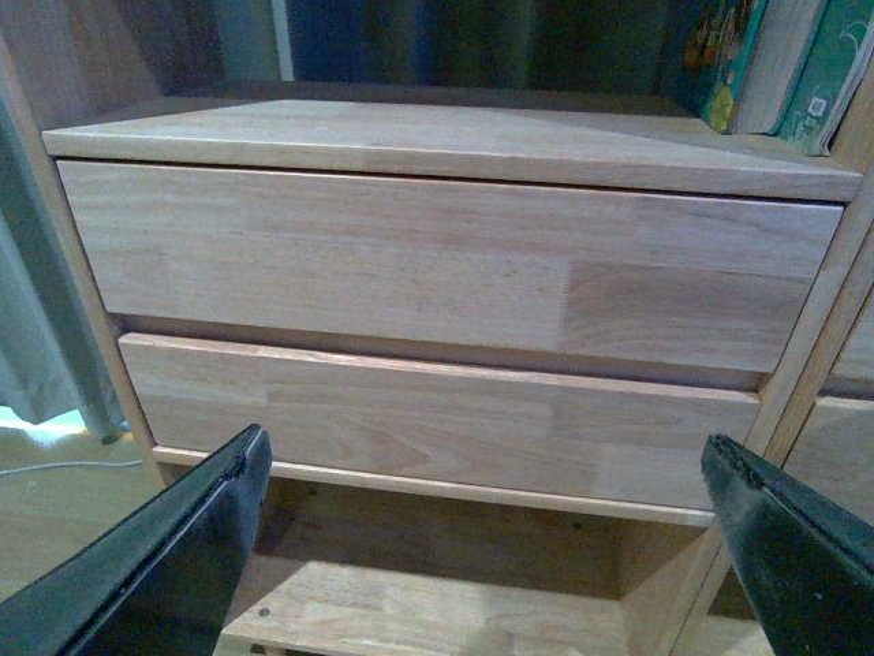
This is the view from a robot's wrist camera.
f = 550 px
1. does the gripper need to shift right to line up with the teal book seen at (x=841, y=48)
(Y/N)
Y.
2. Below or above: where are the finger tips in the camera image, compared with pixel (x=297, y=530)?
Above.
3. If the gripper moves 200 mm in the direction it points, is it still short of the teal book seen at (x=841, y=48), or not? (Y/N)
Y.
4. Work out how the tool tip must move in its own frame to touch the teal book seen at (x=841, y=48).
252 mm right, 55 mm up, 316 mm forward.
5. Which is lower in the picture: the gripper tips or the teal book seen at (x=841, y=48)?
The gripper tips.
